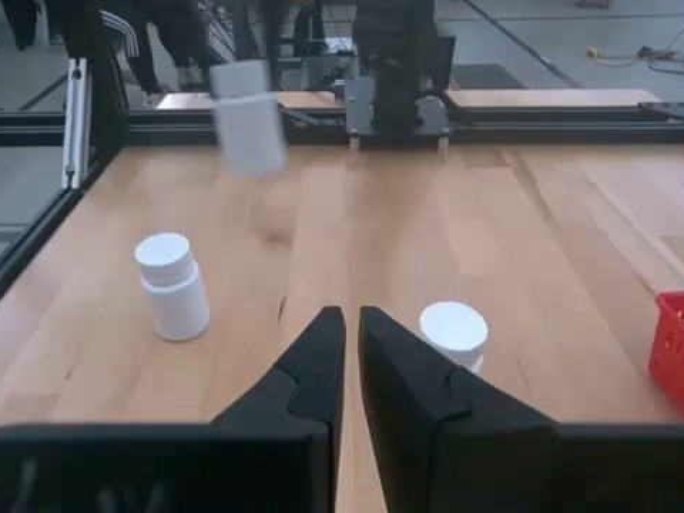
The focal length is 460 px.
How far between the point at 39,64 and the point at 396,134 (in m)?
3.892

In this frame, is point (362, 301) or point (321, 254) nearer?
point (362, 301)

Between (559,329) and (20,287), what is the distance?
429mm

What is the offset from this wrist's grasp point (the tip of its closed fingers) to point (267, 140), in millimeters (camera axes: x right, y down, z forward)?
(-53, -94, 188)

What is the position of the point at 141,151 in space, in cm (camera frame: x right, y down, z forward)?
(-25.8, -13.5, 57.4)

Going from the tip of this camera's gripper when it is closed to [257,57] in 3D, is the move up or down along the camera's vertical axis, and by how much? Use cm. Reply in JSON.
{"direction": "up", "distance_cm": 14.9}

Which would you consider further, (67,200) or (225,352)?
(67,200)

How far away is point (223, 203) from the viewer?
47.5 cm

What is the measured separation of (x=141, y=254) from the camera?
290 millimetres

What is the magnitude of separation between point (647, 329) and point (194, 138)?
518 mm

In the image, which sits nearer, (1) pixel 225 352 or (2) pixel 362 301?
(1) pixel 225 352

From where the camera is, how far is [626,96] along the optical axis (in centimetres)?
69.7

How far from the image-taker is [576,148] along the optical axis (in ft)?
1.917

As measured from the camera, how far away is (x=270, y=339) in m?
0.329

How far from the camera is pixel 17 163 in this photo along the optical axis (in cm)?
231.5

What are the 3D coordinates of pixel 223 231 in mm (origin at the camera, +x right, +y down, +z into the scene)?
(-115, -24, 435)

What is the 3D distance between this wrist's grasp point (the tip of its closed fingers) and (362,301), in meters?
0.253

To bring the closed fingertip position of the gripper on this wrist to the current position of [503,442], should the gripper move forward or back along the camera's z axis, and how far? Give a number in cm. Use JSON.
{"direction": "back", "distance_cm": 6.3}

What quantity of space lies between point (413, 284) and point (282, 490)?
0.351 m

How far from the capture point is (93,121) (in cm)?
54.6

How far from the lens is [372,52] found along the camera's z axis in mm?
517

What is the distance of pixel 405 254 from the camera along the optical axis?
411 millimetres

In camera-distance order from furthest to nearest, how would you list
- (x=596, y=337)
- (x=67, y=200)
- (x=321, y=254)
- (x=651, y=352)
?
(x=67, y=200) → (x=321, y=254) → (x=596, y=337) → (x=651, y=352)

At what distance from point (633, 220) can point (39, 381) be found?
0.525m

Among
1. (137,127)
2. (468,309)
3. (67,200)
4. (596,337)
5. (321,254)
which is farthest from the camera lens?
(137,127)

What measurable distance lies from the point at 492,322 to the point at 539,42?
427.4 centimetres

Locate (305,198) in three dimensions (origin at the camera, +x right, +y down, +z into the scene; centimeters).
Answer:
(-3.9, -6.1, 48.4)
